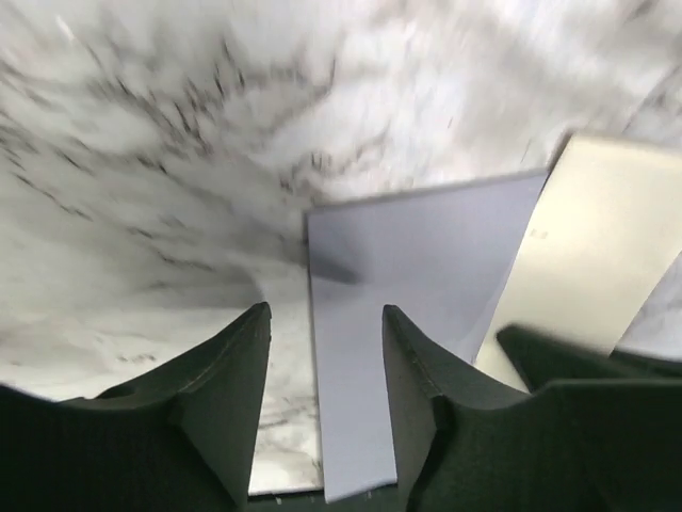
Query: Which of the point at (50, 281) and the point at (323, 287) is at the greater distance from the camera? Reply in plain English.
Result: The point at (323, 287) is the farther one.
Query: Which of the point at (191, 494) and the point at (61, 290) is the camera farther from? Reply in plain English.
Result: the point at (61, 290)
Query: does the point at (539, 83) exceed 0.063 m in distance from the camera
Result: yes
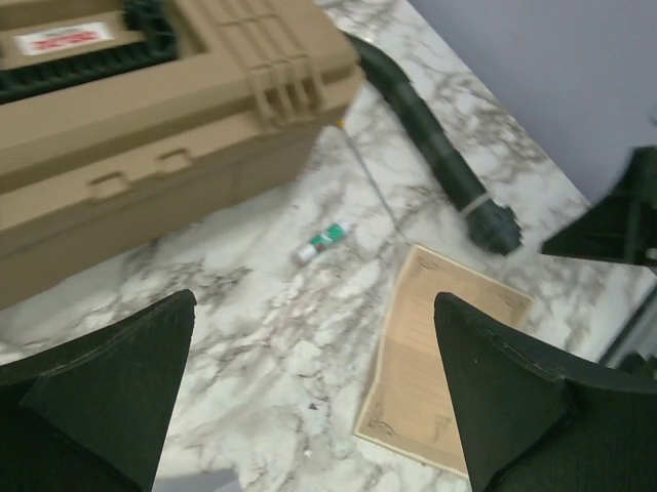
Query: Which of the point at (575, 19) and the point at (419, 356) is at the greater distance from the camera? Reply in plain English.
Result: The point at (575, 19) is the farther one.
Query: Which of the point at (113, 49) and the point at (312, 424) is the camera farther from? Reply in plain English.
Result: the point at (312, 424)
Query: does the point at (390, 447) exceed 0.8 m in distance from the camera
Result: no
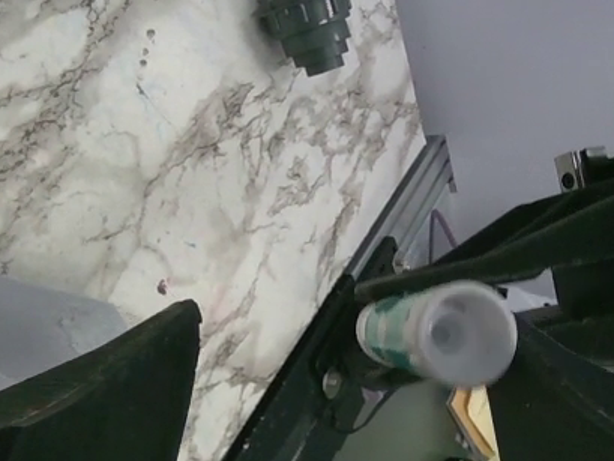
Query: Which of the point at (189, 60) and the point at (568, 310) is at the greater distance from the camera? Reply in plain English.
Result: The point at (189, 60) is the farther one.
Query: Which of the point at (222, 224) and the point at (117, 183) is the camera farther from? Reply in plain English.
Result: the point at (222, 224)
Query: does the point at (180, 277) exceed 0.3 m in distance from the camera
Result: yes
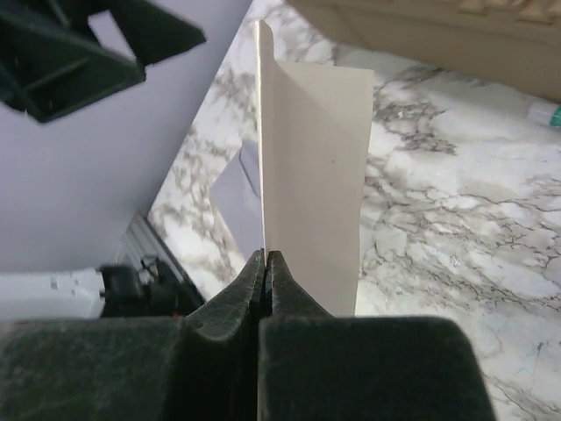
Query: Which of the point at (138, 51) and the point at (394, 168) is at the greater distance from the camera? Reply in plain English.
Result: The point at (394, 168) is the farther one.
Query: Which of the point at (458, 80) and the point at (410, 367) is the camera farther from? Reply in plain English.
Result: the point at (458, 80)
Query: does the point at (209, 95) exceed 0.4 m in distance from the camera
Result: yes
